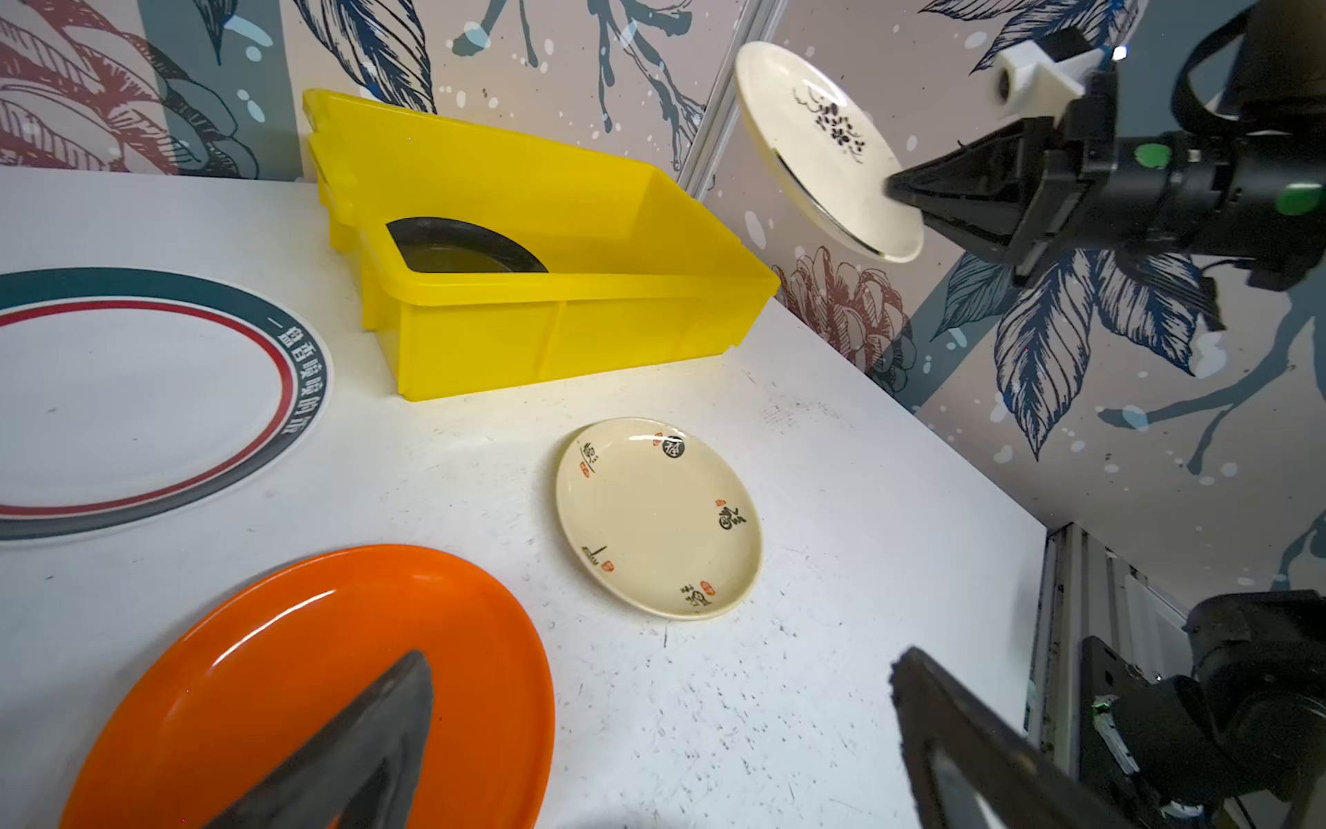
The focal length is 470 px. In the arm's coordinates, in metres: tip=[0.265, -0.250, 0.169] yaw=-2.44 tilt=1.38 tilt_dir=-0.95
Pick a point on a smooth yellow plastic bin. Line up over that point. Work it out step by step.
Smooth yellow plastic bin: pixel (651, 289)
Going straight down, the gripper lands: below the image
Offset right in the image ≈ 0.021 m
Offset up in the image ≈ 0.296 m
Image right, in the arm's axes = (cos(yaw), sin(yaw)) = (cos(-2.44), sin(-2.44)) = (-0.764, -0.645)
Image up, in the arm's axes = (-sin(yaw), cos(yaw)) = (0.645, -0.764)
Move = offset right * image right + offset up * image up = 0.021 * (-0.764, -0.645) + 0.296 * (0.645, -0.764) = (0.175, -0.240) m
Goal = tip + move = (0.265, -0.250) + (0.175, -0.240) = (0.440, -0.490) m
Length of the move = sqrt(0.175^2 + (-0.240)^2) = 0.297 m
Lined up before the move (within 0.02 m)? 0.297 >= 0.02, so no
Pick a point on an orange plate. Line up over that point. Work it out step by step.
Orange plate: pixel (273, 663)
Going straight down, the gripper lands: below the image
Offset right in the image ≈ -0.109 m
Offset up in the image ≈ 0.049 m
Image right, in the arm's axes = (cos(yaw), sin(yaw)) = (cos(-2.44), sin(-2.44)) = (-0.764, -0.645)
Image up, in the arm's axes = (-sin(yaw), cos(yaw)) = (0.645, -0.764)
Move = offset right * image right + offset up * image up = -0.109 * (-0.764, -0.645) + 0.049 * (0.645, -0.764) = (0.115, 0.033) m
Goal = tip + move = (0.265, -0.250) + (0.115, 0.033) = (0.380, -0.217) m
Length of the move = sqrt(0.115^2 + 0.033^2) = 0.120 m
Lined up before the move (within 0.02 m)? 0.120 >= 0.02, so no
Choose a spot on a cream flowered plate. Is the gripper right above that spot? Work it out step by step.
Cream flowered plate: pixel (656, 510)
Going straight down, the gripper lands: below the image
Offset right in the image ≈ 0.063 m
Offset up in the image ≈ 0.177 m
Image right, in the arm's axes = (cos(yaw), sin(yaw)) = (cos(-2.44), sin(-2.44)) = (-0.764, -0.645)
Image up, in the arm's axes = (-sin(yaw), cos(yaw)) = (0.645, -0.764)
Move = offset right * image right + offset up * image up = 0.063 * (-0.764, -0.645) + 0.177 * (0.645, -0.764) = (0.066, -0.176) m
Goal = tip + move = (0.265, -0.250) + (0.066, -0.176) = (0.331, -0.426) m
Length of the move = sqrt(0.066^2 + (-0.176)^2) = 0.188 m
Lined up (within 0.02 m)? 0.188 >= 0.02, so no
